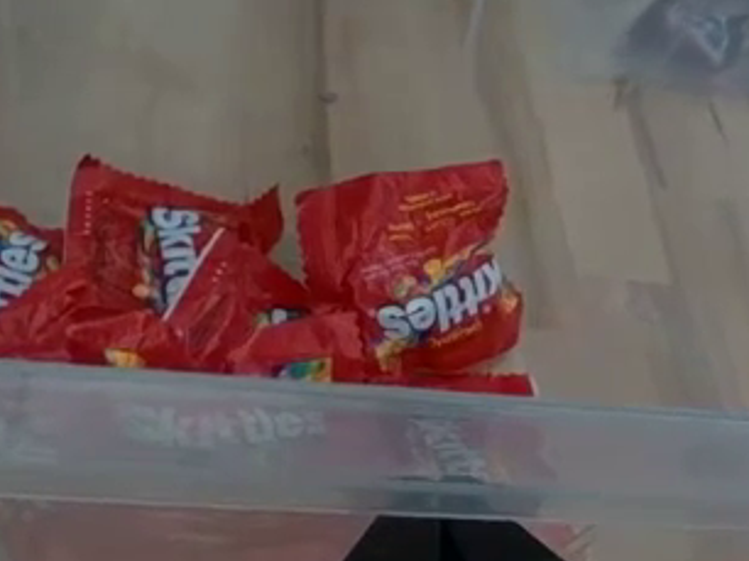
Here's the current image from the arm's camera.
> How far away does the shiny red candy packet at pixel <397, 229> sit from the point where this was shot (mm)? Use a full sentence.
Looking through the camera, the shiny red candy packet at pixel <397, 229> is about 240 millimetres away.
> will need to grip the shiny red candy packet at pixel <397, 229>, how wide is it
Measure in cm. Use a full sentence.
To fit around the shiny red candy packet at pixel <397, 229>, the fingers should spread 6.0 centimetres.
